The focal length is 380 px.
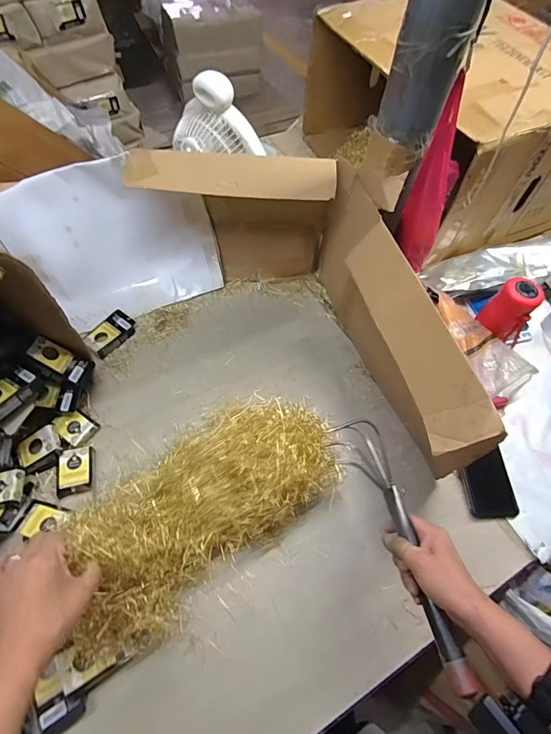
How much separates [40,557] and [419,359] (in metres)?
0.492

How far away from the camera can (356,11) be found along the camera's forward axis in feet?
3.138

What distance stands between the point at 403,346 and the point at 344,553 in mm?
329

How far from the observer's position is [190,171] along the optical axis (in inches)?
26.48

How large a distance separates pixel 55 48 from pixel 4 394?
162.9cm

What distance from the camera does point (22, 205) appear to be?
715mm

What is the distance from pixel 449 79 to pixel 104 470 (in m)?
0.765

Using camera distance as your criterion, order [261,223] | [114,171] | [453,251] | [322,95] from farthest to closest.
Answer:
[322,95] → [453,251] → [261,223] → [114,171]

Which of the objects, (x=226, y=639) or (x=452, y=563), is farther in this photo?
(x=226, y=639)

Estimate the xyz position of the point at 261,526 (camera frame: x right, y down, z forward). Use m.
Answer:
(-0.020, 0.222, 0.536)

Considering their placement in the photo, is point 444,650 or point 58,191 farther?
point 58,191

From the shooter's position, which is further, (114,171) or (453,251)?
(453,251)

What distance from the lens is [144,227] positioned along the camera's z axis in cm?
77.9

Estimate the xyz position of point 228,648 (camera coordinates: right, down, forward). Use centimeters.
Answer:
(-6.5, 39.0, 53.3)

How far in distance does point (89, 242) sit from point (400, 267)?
60.2cm

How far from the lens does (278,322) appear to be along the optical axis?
81.5cm

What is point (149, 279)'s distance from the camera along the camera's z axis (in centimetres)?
82.4

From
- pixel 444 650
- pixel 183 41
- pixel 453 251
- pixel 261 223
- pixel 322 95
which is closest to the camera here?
pixel 444 650

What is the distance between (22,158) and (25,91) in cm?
16.3

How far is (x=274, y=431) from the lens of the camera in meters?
0.551

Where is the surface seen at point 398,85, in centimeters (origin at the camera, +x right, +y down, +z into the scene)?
(16.4, -37.6, 51.4)

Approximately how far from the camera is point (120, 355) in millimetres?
761

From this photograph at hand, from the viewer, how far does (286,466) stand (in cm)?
51.8
